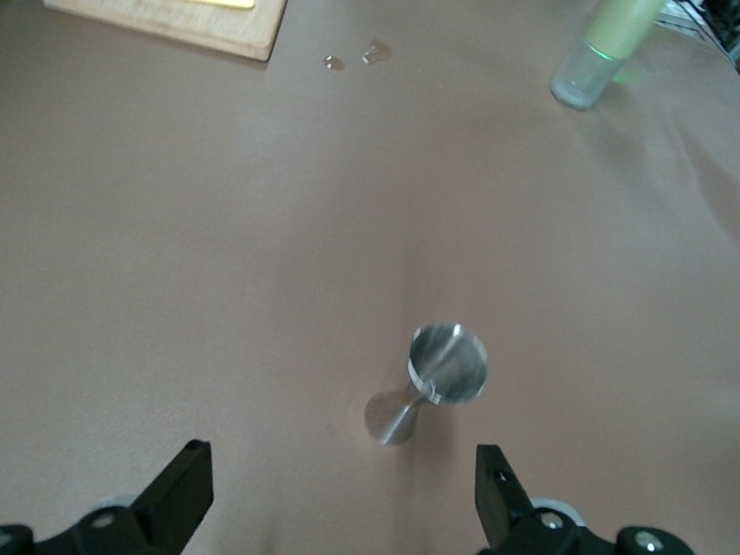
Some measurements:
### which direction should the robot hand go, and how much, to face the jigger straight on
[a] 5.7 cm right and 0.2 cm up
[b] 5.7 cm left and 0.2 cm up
a

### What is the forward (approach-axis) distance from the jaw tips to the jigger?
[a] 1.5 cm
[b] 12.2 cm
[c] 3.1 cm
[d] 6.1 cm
b

